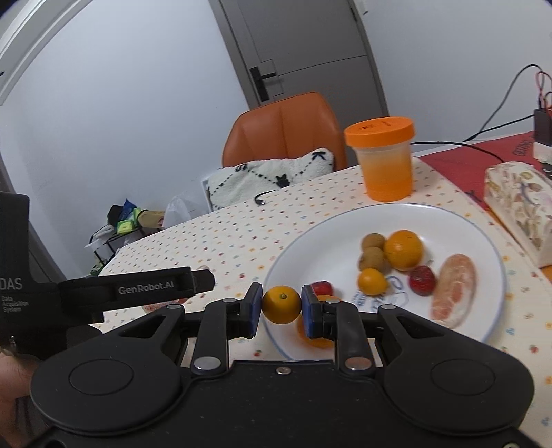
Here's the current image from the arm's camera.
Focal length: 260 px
larger camera distance the spot at pixel [278, 253] or the spot at pixel [153, 25] ... spot at pixel [153, 25]
less depth (the white round plate at pixel [483, 237] vs the small round orange kumquat at pixel [281, 305]) ... small round orange kumquat
the spot at pixel [221, 41] z distance from camera (mm) ... 1279
the spot at pixel [356, 108] camera distance (mm) ... 1520
